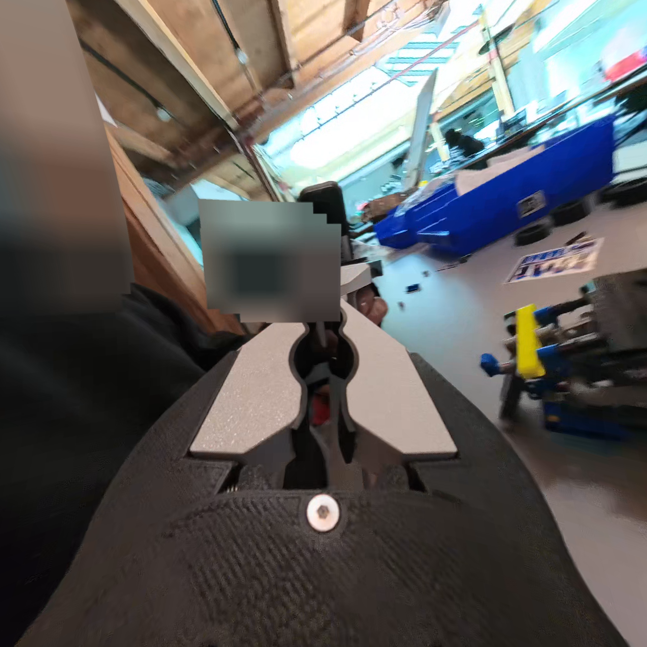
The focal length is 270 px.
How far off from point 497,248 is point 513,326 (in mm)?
372

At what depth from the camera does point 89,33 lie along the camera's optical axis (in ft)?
7.985

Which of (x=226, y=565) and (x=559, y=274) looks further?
(x=559, y=274)

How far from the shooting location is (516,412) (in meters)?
0.179

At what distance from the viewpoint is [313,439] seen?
0.257 meters

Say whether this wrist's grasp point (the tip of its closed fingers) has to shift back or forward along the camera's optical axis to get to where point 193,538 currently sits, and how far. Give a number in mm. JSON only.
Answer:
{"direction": "back", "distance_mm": 106}

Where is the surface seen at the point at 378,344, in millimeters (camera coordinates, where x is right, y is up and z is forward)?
(20, -8, 97)

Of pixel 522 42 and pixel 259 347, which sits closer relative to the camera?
pixel 259 347

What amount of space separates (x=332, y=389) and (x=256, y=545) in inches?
10.99

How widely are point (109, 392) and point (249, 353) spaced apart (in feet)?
0.657

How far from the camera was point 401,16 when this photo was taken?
13.530 feet

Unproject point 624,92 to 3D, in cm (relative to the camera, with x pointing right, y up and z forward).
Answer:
(158.8, 121.9, 143.0)

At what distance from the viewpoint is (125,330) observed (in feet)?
0.854

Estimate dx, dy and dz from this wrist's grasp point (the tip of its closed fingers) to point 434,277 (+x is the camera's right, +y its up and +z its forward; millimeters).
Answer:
(200, 68, 338)

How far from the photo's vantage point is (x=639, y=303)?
116 millimetres

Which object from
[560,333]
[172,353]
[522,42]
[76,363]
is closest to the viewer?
[560,333]

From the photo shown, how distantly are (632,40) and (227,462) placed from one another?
20.880 feet

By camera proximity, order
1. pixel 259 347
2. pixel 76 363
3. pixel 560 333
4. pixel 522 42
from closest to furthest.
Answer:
pixel 259 347 < pixel 560 333 < pixel 76 363 < pixel 522 42

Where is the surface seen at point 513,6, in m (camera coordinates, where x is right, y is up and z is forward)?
(2.929, 4.896, 4.194)

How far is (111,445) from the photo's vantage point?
196 mm

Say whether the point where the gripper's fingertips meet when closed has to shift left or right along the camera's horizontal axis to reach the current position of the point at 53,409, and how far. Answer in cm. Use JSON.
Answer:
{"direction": "left", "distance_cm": 18.1}

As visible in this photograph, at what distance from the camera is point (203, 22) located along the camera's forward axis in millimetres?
2862

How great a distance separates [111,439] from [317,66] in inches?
229.04

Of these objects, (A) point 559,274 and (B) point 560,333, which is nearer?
(B) point 560,333

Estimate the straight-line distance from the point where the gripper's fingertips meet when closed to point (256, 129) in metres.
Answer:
5.612

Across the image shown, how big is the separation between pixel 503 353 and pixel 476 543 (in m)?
0.228

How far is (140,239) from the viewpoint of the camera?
2.306ft
